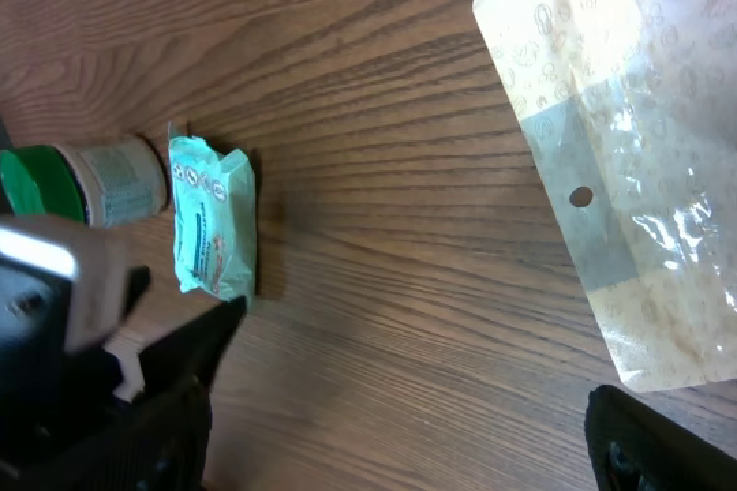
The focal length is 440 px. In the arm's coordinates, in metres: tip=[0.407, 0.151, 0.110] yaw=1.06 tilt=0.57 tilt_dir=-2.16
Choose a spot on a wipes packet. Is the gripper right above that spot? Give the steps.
Wipes packet: pixel (212, 177)
Where the gripper would land: (558, 239)
Offset right in the picture ≈ -0.210 m
Offset up in the picture ≈ 0.002 m
Picture right, in the arm's axes = (cos(yaw), sin(yaw)) = (cos(1.06), sin(1.06)) = (0.489, 0.872)
Picture up, in the arm's axes = (-sin(yaw), cos(yaw)) = (-0.872, 0.489)
Move = offset right · picture right + offset up · picture up = -0.210 · (0.489, 0.872) + 0.002 · (-0.872, 0.489) = (-0.104, -0.182) m
New position = tip + move = (0.407, 0.151) + (-0.104, -0.182) = (0.303, -0.031) m
Distance to move = √((-0.104)² + (-0.182)²) = 0.210 m
Lined up (within 0.02 m)? 0.210 ≥ 0.02, so no
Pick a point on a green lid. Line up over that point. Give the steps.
Green lid: pixel (38, 184)
Where the gripper would land: (558, 239)
Offset right in the picture ≈ -0.305 m
Offset up in the picture ≈ -0.004 m
Picture right, in the arm's axes = (cos(yaw), sin(yaw)) = (cos(1.06), sin(1.06)) = (0.489, 0.872)
Picture up, in the arm's axes = (-sin(yaw), cos(yaw)) = (-0.872, 0.489)
Move = offset right · picture right + offset up · picture up = -0.305 · (0.489, 0.872) + (-0.004) · (-0.872, 0.489) = (-0.146, -0.268) m
New position = tip + move = (0.407, 0.151) + (-0.146, -0.268) = (0.261, -0.117) m
Distance to move = √((-0.146)² + (-0.268)²) = 0.305 m
Lined up before moving (within 0.02 m)? 0.305 ≥ 0.02, so no
